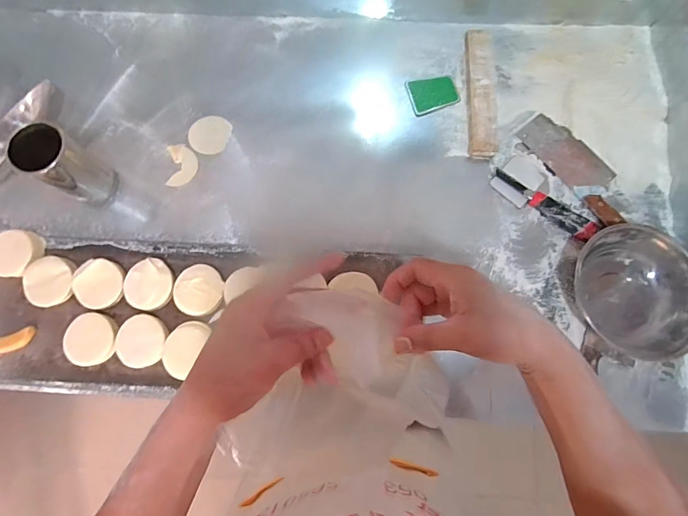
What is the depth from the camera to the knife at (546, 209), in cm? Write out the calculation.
Edge pixels: (492, 177), (593, 235)
Real span parallel to the image plane ≈ 22.1 cm
Span in pixels = sqrt((593 - 492)^2 + (235 - 177)^2) = 116 px
Focal length ≈ 380 px
Distance = focal length * real span / span in pixels = 380 * 22.1 / 116 = 72.4 cm
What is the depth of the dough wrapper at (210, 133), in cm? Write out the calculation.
Edge pixels: (187, 135), (231, 135)
Real span parallel to the image plane ≈ 8.9 cm
Span in pixels = 231 - 187 = 44 px
Distance = focal length * real span / span in pixels = 380 * 8.9 / 44 = 76.9 cm
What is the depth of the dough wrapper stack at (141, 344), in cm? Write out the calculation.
Edge pixels: (141, 313), (141, 368)
Real span parallel to the image plane ≈ 9.6 cm
Span in pixels = 368 - 313 = 55 px
Distance = focal length * real span / span in pixels = 380 * 9.6 / 55 = 66.3 cm
